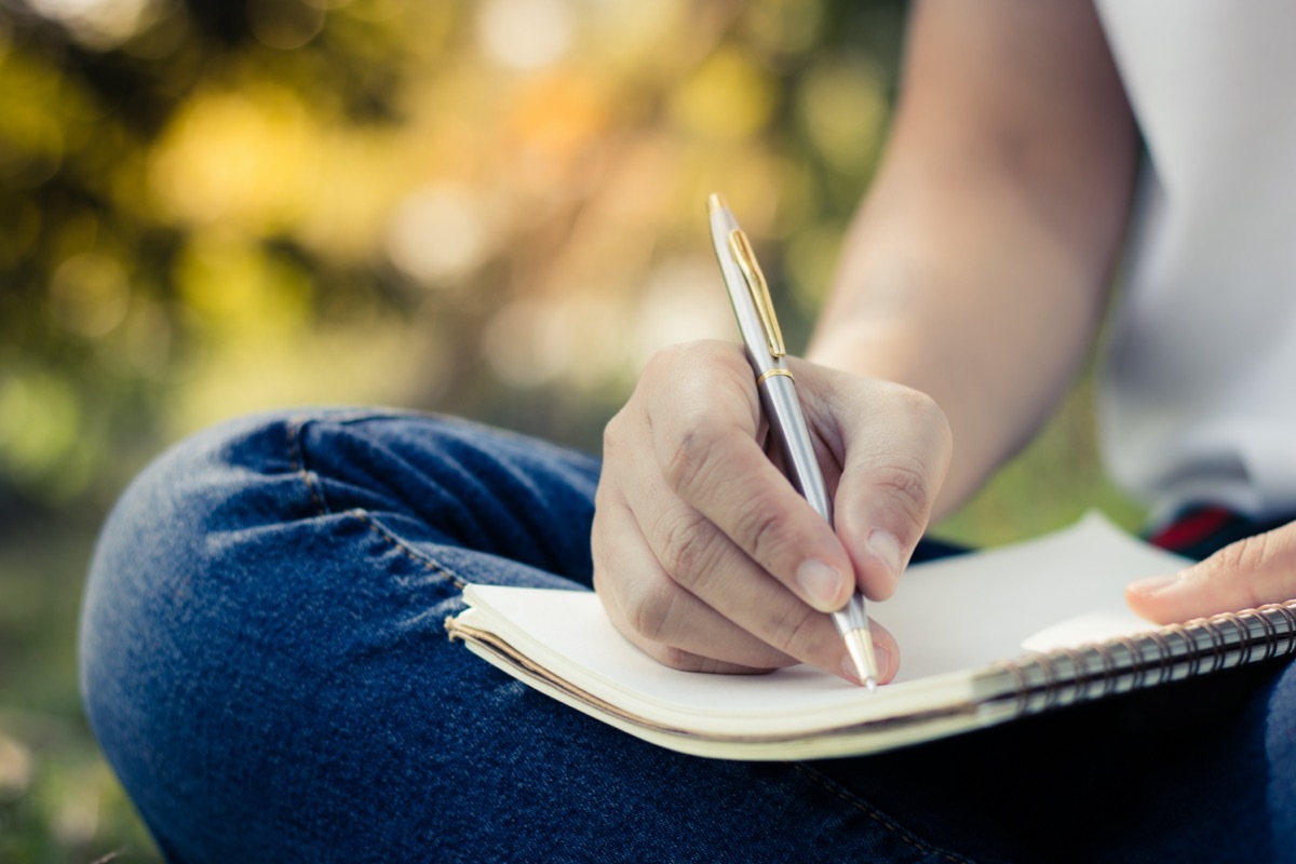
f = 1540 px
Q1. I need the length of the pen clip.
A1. Approximately 3.5 cm

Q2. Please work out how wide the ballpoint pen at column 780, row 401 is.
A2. Approximately 0.8 cm

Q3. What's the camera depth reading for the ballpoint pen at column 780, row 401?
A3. Approximately 37.0 cm

